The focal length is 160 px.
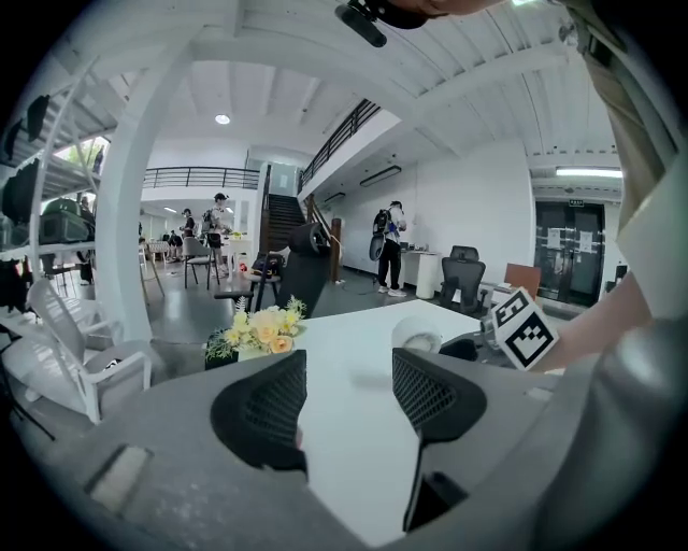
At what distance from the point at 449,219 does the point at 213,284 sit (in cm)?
420.0

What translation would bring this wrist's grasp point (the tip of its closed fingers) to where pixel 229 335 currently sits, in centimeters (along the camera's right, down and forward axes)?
(-24.1, 7.1, 16.1)

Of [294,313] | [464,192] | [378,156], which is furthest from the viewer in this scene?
[378,156]

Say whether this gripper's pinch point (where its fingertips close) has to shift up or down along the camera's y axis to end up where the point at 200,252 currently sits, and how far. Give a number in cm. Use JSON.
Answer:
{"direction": "up", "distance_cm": 36.0}

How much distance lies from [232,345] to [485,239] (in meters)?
2.92

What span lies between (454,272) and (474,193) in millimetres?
1432

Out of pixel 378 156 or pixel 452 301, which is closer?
pixel 452 301

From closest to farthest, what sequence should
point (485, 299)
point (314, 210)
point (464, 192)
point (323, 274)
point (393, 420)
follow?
point (393, 420) < point (323, 274) < point (485, 299) < point (464, 192) < point (314, 210)

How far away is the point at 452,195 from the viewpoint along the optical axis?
2.31 metres

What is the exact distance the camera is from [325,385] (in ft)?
0.90

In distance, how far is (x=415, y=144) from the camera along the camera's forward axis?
7.318ft

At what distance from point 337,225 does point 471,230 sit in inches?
94.49

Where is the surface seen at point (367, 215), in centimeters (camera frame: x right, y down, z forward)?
(56.2, -156.0, 428.6)

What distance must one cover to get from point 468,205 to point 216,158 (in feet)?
25.83

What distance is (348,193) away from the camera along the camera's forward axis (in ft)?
16.27

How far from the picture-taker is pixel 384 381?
286mm

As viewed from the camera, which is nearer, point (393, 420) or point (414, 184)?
point (393, 420)

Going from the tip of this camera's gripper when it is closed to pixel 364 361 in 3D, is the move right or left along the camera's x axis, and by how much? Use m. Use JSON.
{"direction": "right", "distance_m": 0.035}

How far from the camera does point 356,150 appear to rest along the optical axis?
2386 mm

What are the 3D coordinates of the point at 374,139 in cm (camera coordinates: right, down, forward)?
(41.1, -195.9, 197.2)

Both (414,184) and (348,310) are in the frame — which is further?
(414,184)

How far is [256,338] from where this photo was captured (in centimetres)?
31.5

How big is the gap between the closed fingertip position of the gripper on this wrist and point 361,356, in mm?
296

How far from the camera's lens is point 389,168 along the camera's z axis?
2.62 metres

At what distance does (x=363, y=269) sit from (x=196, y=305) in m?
3.83

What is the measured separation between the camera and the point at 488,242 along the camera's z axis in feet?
6.30

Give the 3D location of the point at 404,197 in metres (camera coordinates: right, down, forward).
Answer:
(1.240, -1.607, 3.177)
